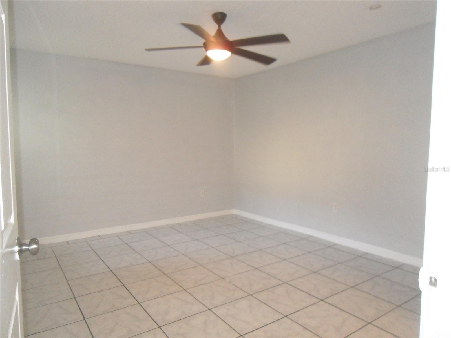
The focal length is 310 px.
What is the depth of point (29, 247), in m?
0.956
